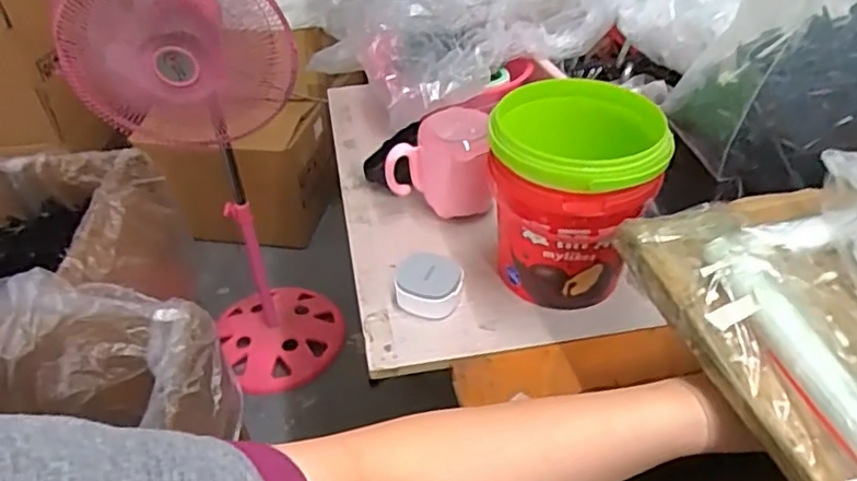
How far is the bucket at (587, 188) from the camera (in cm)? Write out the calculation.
Endpoints: (582, 79), (582, 308)
Actual span: about 19.1 cm
Span in the image = 308 - 79 = 229 px
Focal length: about 650 px
Depth = focal length * actual span / span in the image = 650 * 19.1 / 229 = 54.2 cm
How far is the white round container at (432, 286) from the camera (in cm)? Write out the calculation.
Endpoints: (393, 282), (463, 282)
Actual span: about 6.0 cm
Span in the image = 463 - 393 = 70 px
Depth = focal length * actual span / span in the image = 650 * 6.0 / 70 = 55.7 cm
